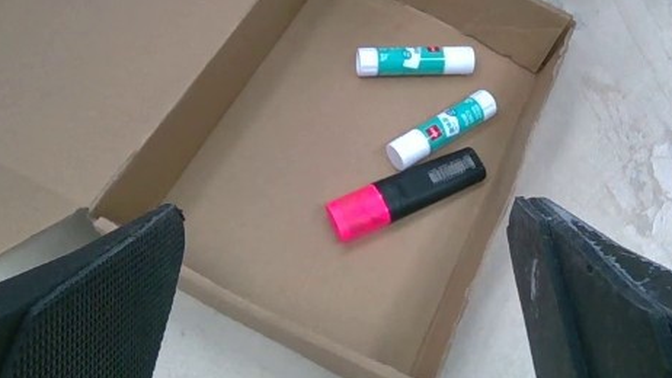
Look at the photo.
Could you tell me how far to the left or right the green-and-white glue stick at pixel [419, 58] is from the fingers? A rough figure will do. Right: 0.03 metres.
Quick one: lateral offset from the jaws to the paper box at pixel [95, 69]? A rough figure will do. Left: 0.16 metres.
What is the remaining forward travel for the fingers to reach the paper box at pixel [95, 69]? A rough figure will do. 0.18 metres.
Along the approach direction, how far must the gripper still advance to reach the green-and-white glue stick at pixel [419, 58]? A rough figure will do. 0.23 metres.
